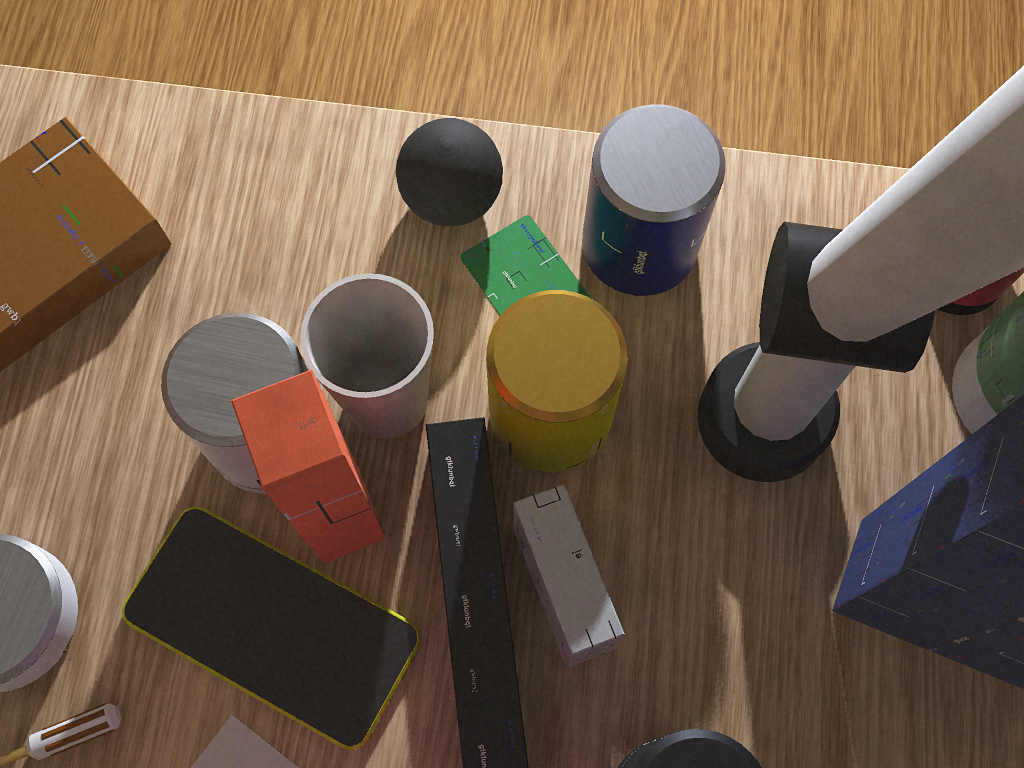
[INFO] the ball at (449, 172) camera distance: 702 millimetres
[INFO] the box at (308, 466) camera depth: 519 millimetres
[INFO] straight-line distance the can at (650, 198) to the ball at (449, 172): 129 millimetres
